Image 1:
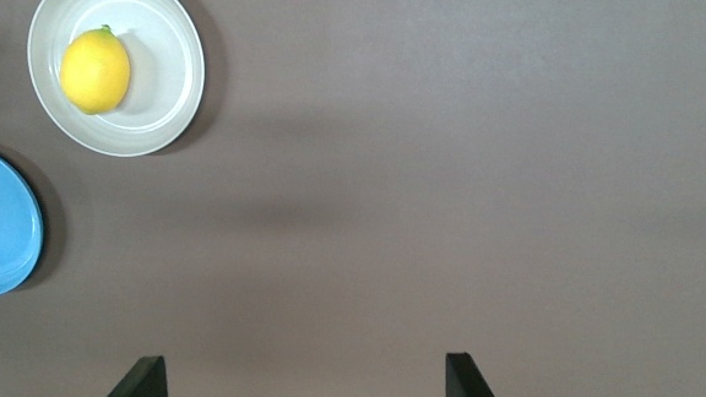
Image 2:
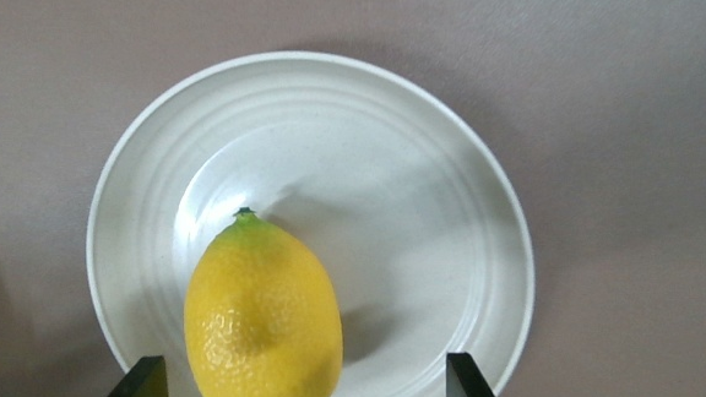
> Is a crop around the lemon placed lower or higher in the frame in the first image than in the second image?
Higher
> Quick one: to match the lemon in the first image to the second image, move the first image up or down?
Down
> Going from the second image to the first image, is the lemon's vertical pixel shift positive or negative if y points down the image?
Negative
